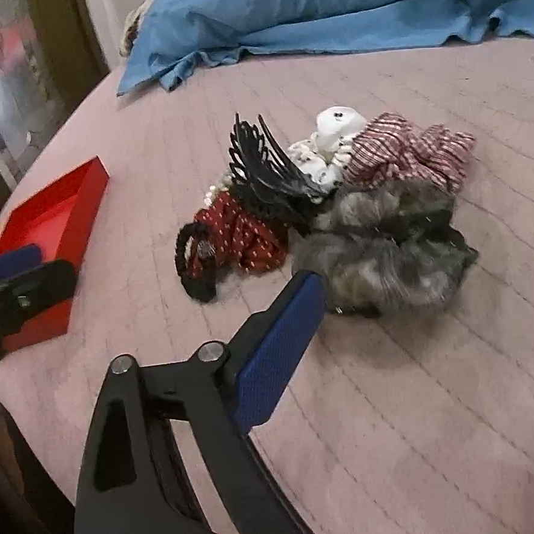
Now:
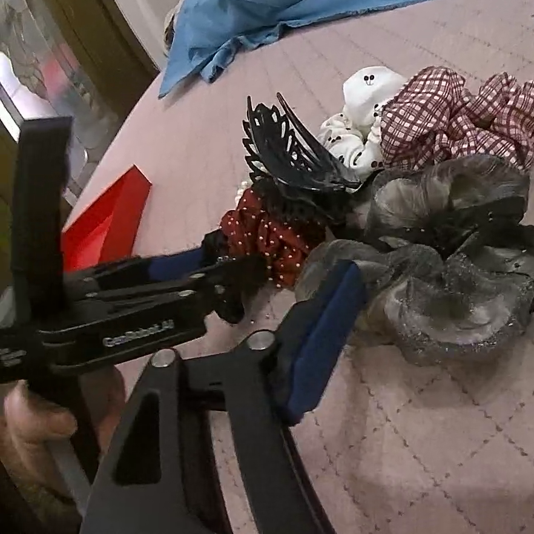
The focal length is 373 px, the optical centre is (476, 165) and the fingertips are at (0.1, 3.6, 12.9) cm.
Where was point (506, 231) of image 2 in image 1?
[440, 232]
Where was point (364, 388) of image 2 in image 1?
[323, 347]
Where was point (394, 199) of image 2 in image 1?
[355, 206]
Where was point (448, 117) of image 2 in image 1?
[398, 153]
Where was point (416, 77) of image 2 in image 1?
[376, 120]
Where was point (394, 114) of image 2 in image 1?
[361, 145]
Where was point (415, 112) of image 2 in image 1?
[375, 146]
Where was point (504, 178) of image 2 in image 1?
[438, 197]
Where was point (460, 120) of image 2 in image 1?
[406, 156]
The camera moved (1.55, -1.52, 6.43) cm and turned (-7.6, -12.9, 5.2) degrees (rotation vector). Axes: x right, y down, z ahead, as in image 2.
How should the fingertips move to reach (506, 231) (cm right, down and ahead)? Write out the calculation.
Same point in image 1: (440, 232)
Lens distortion: small
Corrected for the turn = (440, 232) rotated by (7.6, 12.9, -5.2) degrees = (528, 181)
Parallax in y = 181 − 231 = -50 px
Pixels from centre = 181 − 165 = 16 px
Depth = (focal length × move down − pixels from centre × move ahead) / parallax = (373 × (-1.52) − 16 × 6.43) / (-50) = (-566.96 − 102.88) / (-50) = -669.84 / (-50) = 13.4 cm
Right of the camera = (x − centre x) × depth / focal length = (506 − 476) × 13.4 / 373 = 1.1 cm
Down from the camera = (y − centre y) × depth / focal length = (231 − 165) × 13.4 / 373 = 2.4 cm
From the fingertips = (right, down, depth) − fingertips = (1.1, 2.4, 13.4) − (0.1, 3.6, 12.9) = (1.0, -1.2, 0.5) cm
If I closed now, would that point be between the fingertips? maybe
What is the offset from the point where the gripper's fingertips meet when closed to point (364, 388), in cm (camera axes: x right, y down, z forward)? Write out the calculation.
Same point in image 1: (323, 347)
Lens distortion: significant, but it mostly cancels in the depth
Corrected for the turn = (323, 347) rotated by (7.6, 12.9, -5.2) degrees = (432, 289)
Parallax in y = 289 − 388 = -99 px
Pixels from centre = 289 − 165 = 124 px
Depth = (focal length × move down − pixels from centre × move ahead) / parallax = (373 × (-1.52) − 124 × 6.43) / (-99) = (-566.96 − 797.32) / (-99) = -1364.28 / (-99) = 13.8 cm
Right of the camera ≈ -4.9 cm
Down from the camera ≈ 9.9 cm
From the fingertips = (right, down, depth) − fingertips = (-4.9, 9.9, 13.8) − (0.1, 3.6, 12.9) = (-5.0, 6.3, 0.9) cm
If I closed now, would that point be between the fingertips? no
